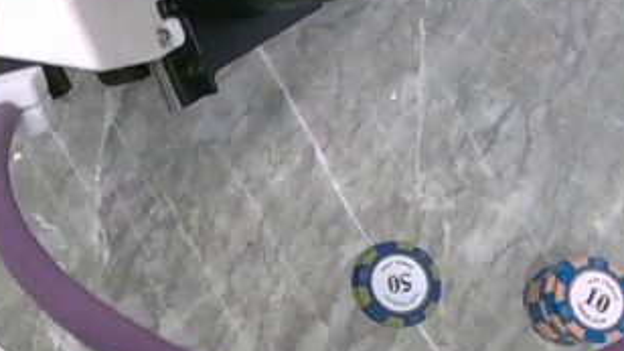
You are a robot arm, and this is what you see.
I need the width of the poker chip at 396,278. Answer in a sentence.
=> I'd put it at 42 mm.
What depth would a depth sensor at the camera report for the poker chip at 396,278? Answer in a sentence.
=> The depth is 400 mm.
